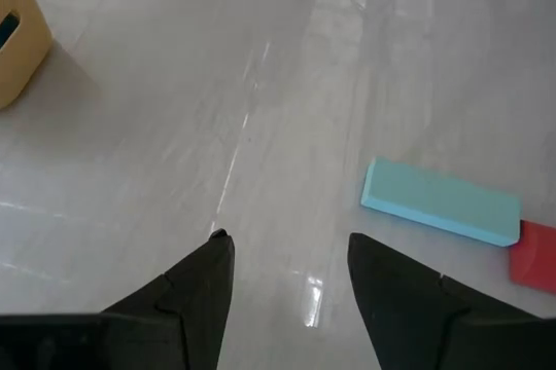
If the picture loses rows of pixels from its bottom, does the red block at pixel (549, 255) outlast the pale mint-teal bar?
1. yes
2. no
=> 2.
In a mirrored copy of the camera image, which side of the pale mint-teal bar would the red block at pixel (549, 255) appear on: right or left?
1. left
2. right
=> 1.
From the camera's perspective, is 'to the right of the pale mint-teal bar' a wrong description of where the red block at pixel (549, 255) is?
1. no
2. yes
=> 1.
